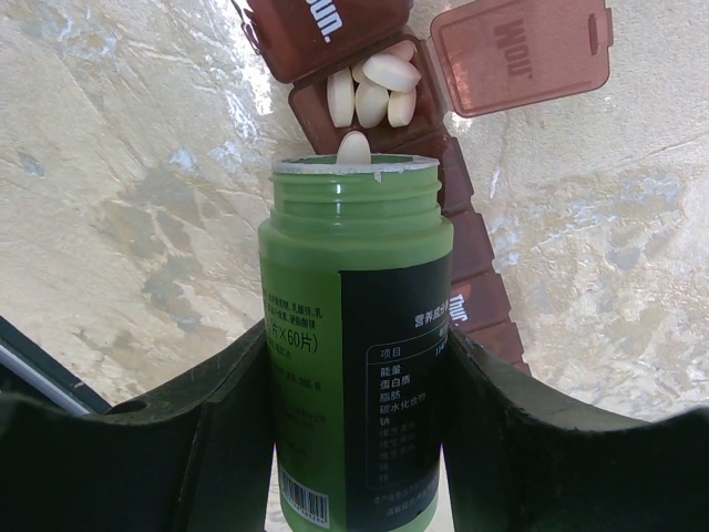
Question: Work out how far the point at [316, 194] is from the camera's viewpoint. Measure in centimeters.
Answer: 9.0 centimeters.

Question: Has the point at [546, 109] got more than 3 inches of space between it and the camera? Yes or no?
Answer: yes

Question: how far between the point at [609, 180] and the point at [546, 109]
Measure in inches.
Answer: Somewhere around 1.6 inches.

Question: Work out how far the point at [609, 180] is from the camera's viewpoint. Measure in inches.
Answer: I'd say 6.3 inches.

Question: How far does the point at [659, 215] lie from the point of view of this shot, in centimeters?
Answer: Depth: 17.0 centimeters.

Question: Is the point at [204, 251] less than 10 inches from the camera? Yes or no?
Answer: yes

